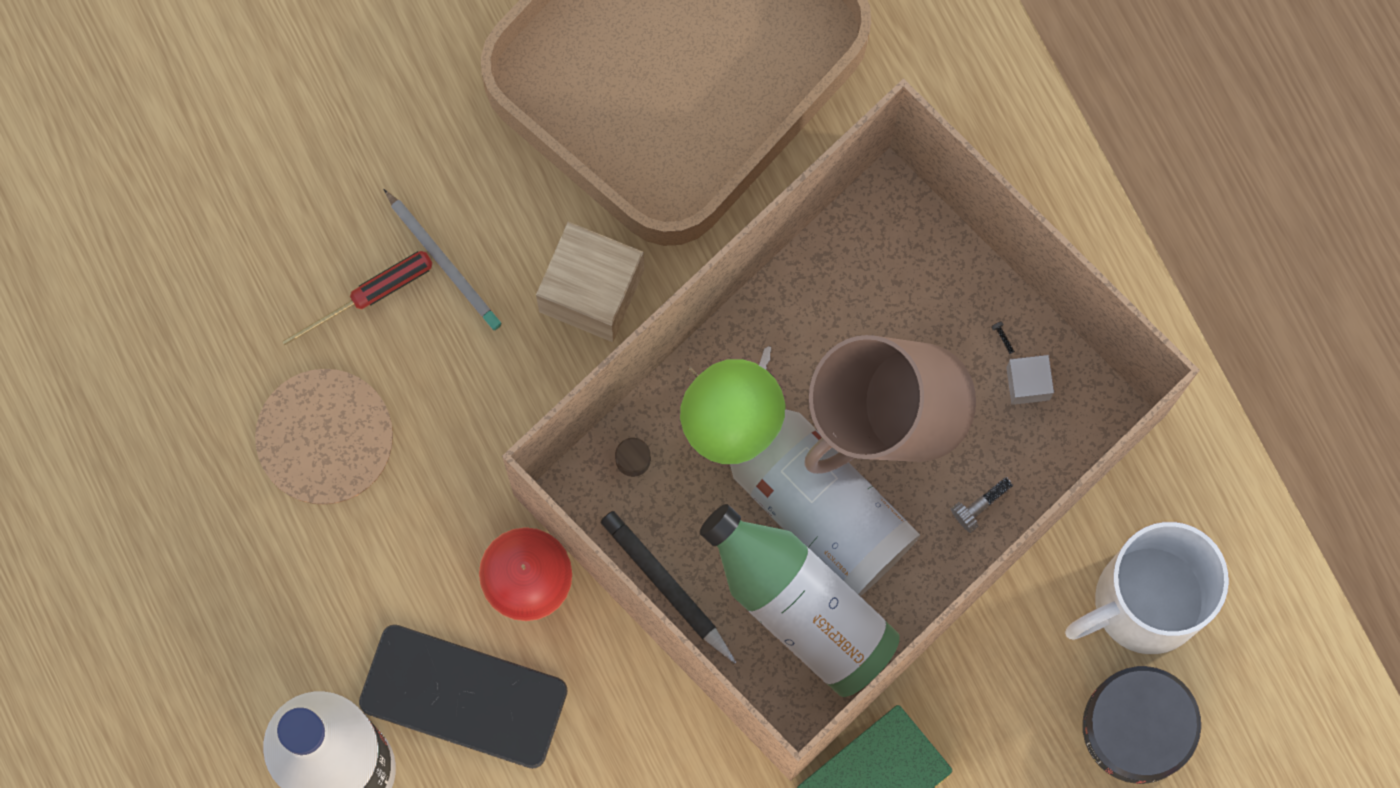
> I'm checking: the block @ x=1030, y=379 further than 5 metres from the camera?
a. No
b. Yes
a
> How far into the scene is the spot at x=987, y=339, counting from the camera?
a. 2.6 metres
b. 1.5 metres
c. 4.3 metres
a
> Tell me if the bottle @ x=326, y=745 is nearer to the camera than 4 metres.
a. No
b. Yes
b
